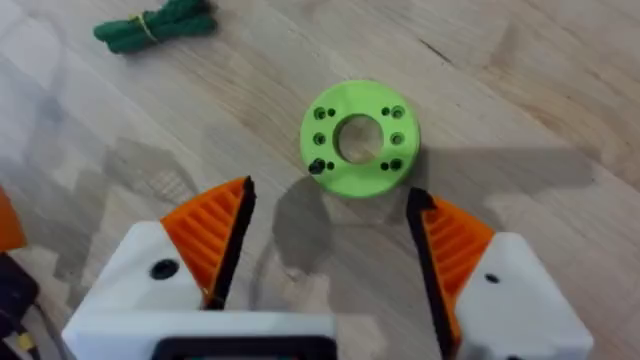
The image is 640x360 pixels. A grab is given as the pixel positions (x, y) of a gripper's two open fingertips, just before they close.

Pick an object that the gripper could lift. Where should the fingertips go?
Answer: [[292, 138], [387, 76]]

